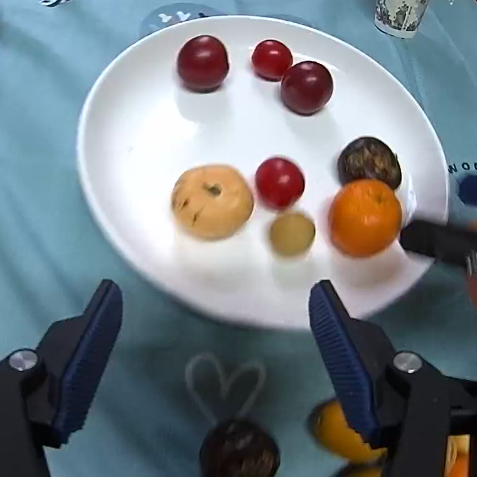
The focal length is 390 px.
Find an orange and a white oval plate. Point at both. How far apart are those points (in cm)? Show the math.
Orange: at (365, 211), depth ≈ 20.6 cm
White oval plate: at (145, 129), depth ≈ 26.4 cm
Offset in the image plane ≈ 14.3 cm
Depth offset = 26.4 - 20.6 = 5.8 cm
Straight-line distance = √(offset in the image plane² + depth offset²) = √(14.3² + 5.8²) = 15.4 cm
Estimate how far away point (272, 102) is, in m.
0.294
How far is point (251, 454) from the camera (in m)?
0.153
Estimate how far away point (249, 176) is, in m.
0.255
